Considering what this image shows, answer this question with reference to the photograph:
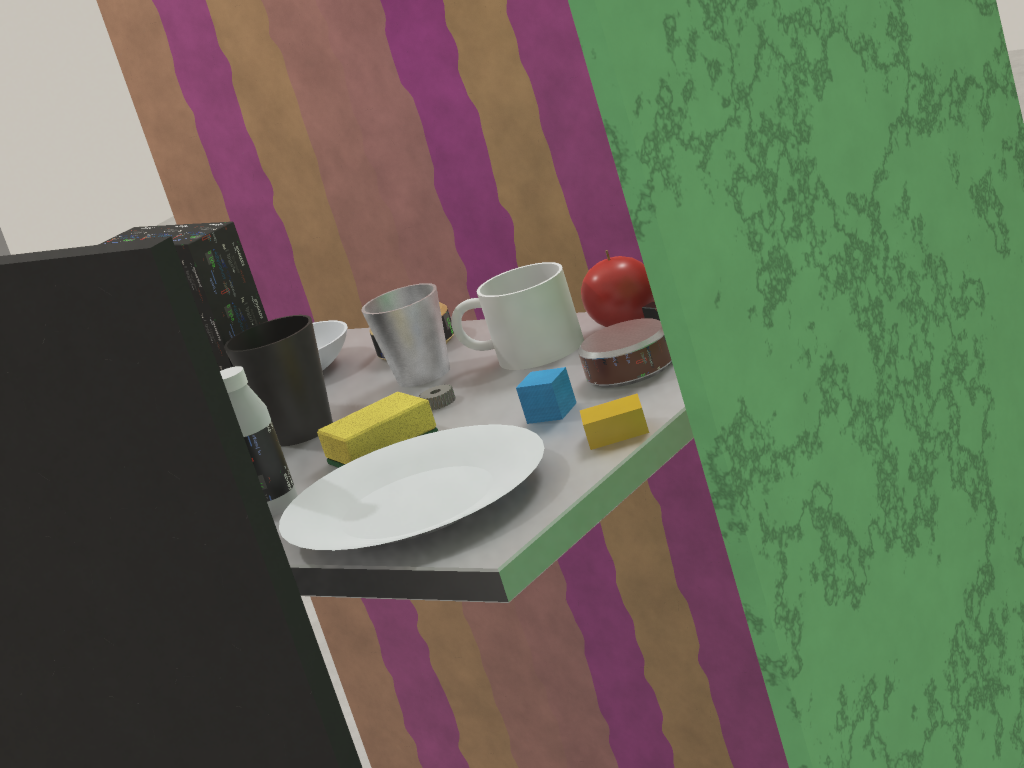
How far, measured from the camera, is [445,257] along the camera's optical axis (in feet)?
8.673

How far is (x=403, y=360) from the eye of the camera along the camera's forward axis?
6.928 feet

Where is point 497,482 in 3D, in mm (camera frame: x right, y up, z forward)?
(-12, -82, 1792)

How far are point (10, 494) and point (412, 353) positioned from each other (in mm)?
622

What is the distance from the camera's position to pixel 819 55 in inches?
61.85

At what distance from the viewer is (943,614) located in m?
1.691

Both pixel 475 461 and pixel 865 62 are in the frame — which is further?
pixel 475 461

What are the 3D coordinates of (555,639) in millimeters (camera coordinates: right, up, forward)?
(57, -336, 2822)

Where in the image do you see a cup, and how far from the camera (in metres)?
(410, 333), 2.097 metres

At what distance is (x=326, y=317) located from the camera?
280.5 centimetres

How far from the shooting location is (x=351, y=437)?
192.4 cm

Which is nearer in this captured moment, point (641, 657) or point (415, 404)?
point (415, 404)

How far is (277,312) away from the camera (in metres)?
2.853

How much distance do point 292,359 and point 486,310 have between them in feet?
0.635

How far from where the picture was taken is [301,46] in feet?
8.623

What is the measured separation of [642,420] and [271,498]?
33.8 cm

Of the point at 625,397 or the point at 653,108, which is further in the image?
the point at 625,397

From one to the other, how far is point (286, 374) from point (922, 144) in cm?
66.0
